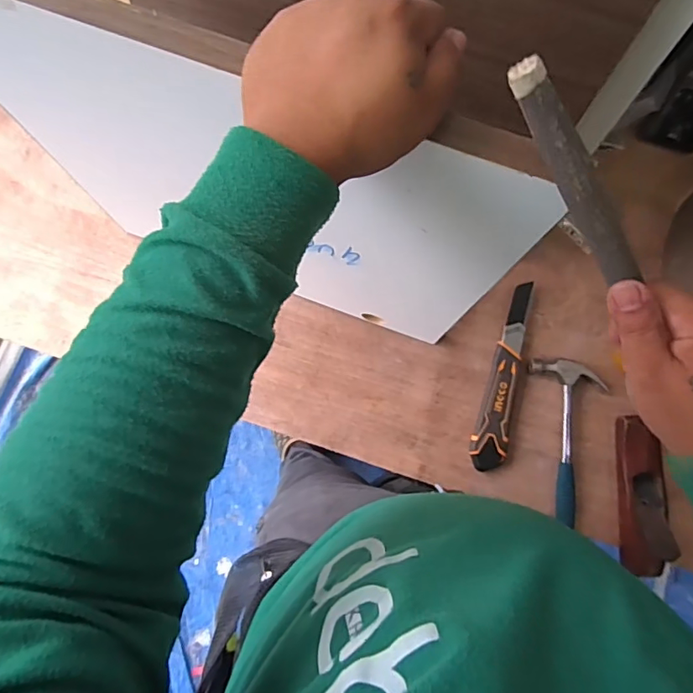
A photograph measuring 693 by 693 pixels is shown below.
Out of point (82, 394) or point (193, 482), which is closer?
point (82, 394)

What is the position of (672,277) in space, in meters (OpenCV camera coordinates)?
(0.434, -0.094, 0.670)

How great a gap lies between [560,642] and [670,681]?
46 millimetres

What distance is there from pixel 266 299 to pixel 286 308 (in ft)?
1.56

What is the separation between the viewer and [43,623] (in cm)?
19.9

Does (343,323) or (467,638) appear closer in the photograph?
(467,638)

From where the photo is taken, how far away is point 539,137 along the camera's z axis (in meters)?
0.24

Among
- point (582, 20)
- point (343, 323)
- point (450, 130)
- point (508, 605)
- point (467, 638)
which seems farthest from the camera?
point (343, 323)

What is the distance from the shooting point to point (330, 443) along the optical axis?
684 mm

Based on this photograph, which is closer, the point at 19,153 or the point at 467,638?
the point at 467,638

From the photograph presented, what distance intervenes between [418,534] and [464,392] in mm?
387

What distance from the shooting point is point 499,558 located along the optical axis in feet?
0.93

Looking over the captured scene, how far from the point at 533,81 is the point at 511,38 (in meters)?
0.24

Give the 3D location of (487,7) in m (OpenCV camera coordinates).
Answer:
(0.115, -0.275, 0.392)

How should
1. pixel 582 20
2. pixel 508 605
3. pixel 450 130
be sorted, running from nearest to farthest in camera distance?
pixel 508 605
pixel 450 130
pixel 582 20

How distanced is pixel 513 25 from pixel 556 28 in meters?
0.03

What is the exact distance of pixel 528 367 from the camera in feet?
2.23

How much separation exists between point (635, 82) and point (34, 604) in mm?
559

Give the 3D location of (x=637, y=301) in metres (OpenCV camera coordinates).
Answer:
(0.171, -0.027, 0.298)

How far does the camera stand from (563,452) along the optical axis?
0.67 metres

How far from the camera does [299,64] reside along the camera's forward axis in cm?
23.3

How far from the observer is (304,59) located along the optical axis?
0.763ft

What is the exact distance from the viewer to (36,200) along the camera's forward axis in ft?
2.33
